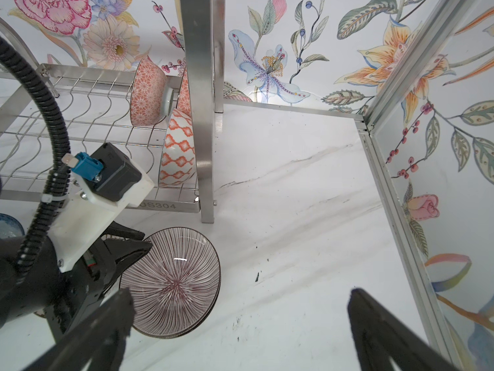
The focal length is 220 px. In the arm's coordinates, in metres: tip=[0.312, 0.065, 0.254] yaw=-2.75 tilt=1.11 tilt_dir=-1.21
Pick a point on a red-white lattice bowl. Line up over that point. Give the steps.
Red-white lattice bowl: pixel (179, 151)
Spot straight below the gripper: (222, 334)
Offset right in the image ≈ -0.069 m
Offset up in the image ≈ 0.185 m
Image right, in the arm's axes = (cos(yaw), sin(yaw)) = (cos(-2.75), sin(-2.75)) = (-0.924, -0.382)
Image up, in the arm's axes = (-sin(yaw), cos(yaw)) = (0.382, -0.924)
Move = offset right × image right + offset up × image up = -0.069 × (-0.924, -0.382) + 0.185 × (0.382, -0.924) = (0.134, -0.145) m
Goal = tip + move = (0.312, 0.065) + (0.134, -0.145) = (0.446, -0.080) m
Length of the move = √(0.134² + (-0.145)²) = 0.197 m
Lined up already (within 0.02 m)? 0.197 ≥ 0.02, so no
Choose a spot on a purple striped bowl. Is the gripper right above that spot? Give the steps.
Purple striped bowl: pixel (177, 281)
Spot straight below the gripper: (222, 334)
Offset right in the image ≈ -0.063 m
Offset up in the image ≈ 0.053 m
Image right, in the arm's axes = (cos(yaw), sin(yaw)) = (cos(-2.75), sin(-2.75)) = (-0.924, -0.382)
Image up, in the arm's axes = (-sin(yaw), cos(yaw)) = (0.382, -0.924)
Move = offset right × image right + offset up × image up = -0.063 × (-0.924, -0.382) + 0.053 × (0.382, -0.924) = (0.078, -0.025) m
Goal = tip + move = (0.312, 0.065) + (0.078, -0.025) = (0.390, 0.040) m
Length of the move = √(0.078² + (-0.025)²) = 0.082 m
Lined up (within 0.02 m)? 0.082 ≥ 0.02, so no
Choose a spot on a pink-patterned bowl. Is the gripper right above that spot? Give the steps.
Pink-patterned bowl: pixel (148, 94)
Spot straight below the gripper: (222, 334)
Offset right in the image ≈ -0.138 m
Offset up in the image ≈ 0.306 m
Image right, in the arm's axes = (cos(yaw), sin(yaw)) = (cos(-2.75), sin(-2.75)) = (-0.924, -0.382)
Image up, in the arm's axes = (-sin(yaw), cos(yaw)) = (0.382, -0.924)
Move = offset right × image right + offset up × image up = -0.138 × (-0.924, -0.382) + 0.306 × (0.382, -0.924) = (0.244, -0.230) m
Goal = tip + move = (0.312, 0.065) + (0.244, -0.230) = (0.556, -0.165) m
Length of the move = √(0.244² + (-0.230)²) = 0.335 m
Lined up (within 0.02 m)? 0.335 ≥ 0.02, so no
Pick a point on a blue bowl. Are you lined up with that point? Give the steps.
Blue bowl: pixel (1, 225)
Spot straight below the gripper: (222, 334)
Offset right in the image ≈ -0.311 m
Offset up in the image ≈ 0.114 m
Image right, in the arm's axes = (cos(yaw), sin(yaw)) = (cos(-2.75), sin(-2.75)) = (-0.924, -0.382)
Image up, in the arm's axes = (-sin(yaw), cos(yaw)) = (0.382, -0.924)
Move = offset right × image right + offset up × image up = -0.311 × (-0.924, -0.382) + 0.114 × (0.382, -0.924) = (0.331, 0.013) m
Goal = tip + move = (0.312, 0.065) + (0.331, 0.013) = (0.643, 0.078) m
Length of the move = √(0.331² + 0.013²) = 0.331 m
Lined up (within 0.02 m)? 0.331 ≥ 0.02, so no
